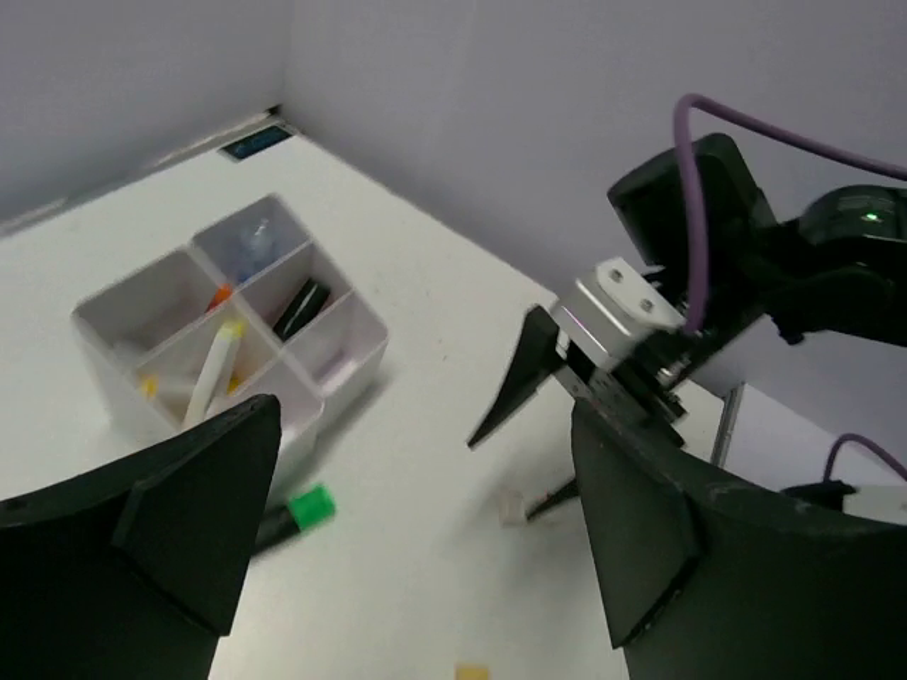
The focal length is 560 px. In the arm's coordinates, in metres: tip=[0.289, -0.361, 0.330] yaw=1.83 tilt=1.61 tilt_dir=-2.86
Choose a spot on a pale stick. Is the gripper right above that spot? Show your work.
Pale stick: at (213, 371)
Where the gripper would land: (298, 667)
Gap right in the image ≈ -0.101 m
Gap up in the image ≈ 0.169 m
Image right, in the arm's axes = (cos(yaw), sin(yaw)) = (cos(1.83), sin(1.83)) = (-0.256, 0.967)
Image up, in the arm's axes = (-sin(yaw), cos(yaw)) = (-0.967, -0.256)
Move = gap right · image right + gap up · image up = -0.101 · (-0.256, 0.967) + 0.169 · (-0.967, -0.256) = (-0.138, -0.141) m
New position = tip + move = (0.289, -0.361) + (-0.138, -0.141) = (0.151, -0.502) m
Distance to move = √((-0.138)² + (-0.141)²) = 0.197 m
Lined up (within 0.02 m)? 0.197 ≥ 0.02, so no
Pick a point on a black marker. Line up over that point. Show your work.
Black marker: at (301, 308)
Where the gripper would land: (298, 667)
Gap right in the image ≈ -0.053 m
Gap up in the image ≈ 0.264 m
Image right, in the arm's axes = (cos(yaw), sin(yaw)) = (cos(1.83), sin(1.83)) = (-0.256, 0.967)
Image up, in the arm's axes = (-sin(yaw), cos(yaw)) = (-0.967, -0.256)
Move = gap right · image right + gap up · image up = -0.053 · (-0.256, 0.967) + 0.264 · (-0.967, -0.256) = (-0.242, -0.119) m
New position = tip + move = (0.289, -0.361) + (-0.242, -0.119) = (0.047, -0.480) m
Distance to move = √((-0.242)² + (-0.119)²) = 0.270 m
Already lined up (within 0.02 m)? 0.270 ≥ 0.02, so no
